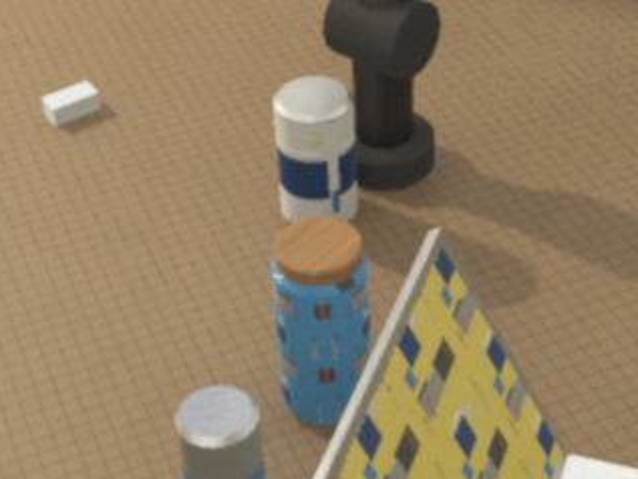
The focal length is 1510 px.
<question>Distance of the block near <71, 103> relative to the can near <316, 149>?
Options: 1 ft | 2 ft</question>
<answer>1 ft</answer>
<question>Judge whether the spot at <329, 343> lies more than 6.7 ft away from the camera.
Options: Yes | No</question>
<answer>No</answer>
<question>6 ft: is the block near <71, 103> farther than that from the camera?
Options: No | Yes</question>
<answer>No</answer>
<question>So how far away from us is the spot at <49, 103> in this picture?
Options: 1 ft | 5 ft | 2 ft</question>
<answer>5 ft</answer>
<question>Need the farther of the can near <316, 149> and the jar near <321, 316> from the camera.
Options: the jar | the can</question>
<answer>the can</answer>
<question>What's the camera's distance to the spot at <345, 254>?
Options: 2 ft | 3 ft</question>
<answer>3 ft</answer>
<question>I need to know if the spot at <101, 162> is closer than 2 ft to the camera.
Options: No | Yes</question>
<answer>No</answer>
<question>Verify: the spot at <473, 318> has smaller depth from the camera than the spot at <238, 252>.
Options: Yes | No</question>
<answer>Yes</answer>
